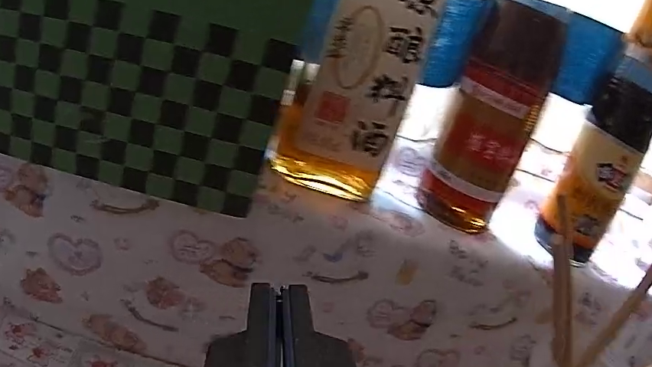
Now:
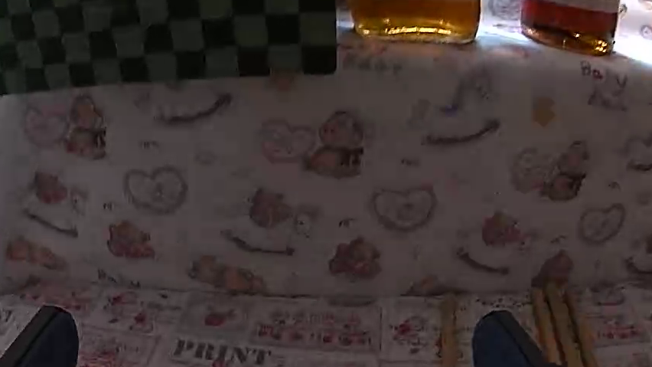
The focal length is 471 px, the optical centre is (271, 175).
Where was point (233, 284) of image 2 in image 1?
[118, 340]
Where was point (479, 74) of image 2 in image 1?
[363, 236]
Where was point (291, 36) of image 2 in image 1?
[220, 184]
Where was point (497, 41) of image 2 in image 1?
[389, 205]
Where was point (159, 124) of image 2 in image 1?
[93, 206]
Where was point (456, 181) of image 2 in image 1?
[321, 308]
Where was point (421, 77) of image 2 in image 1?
[314, 229]
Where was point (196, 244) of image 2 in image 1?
[97, 303]
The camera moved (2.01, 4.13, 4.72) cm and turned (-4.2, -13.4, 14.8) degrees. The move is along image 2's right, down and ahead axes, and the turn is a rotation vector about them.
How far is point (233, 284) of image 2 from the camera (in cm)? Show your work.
Match in image 1: (118, 340)
Lens distortion: too large to triangulate
Depth by eye ≈ 27.8 cm
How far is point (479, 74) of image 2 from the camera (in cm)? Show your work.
Match in image 1: (363, 236)
Lens distortion: too large to triangulate
Depth by eye ≈ 20.2 cm
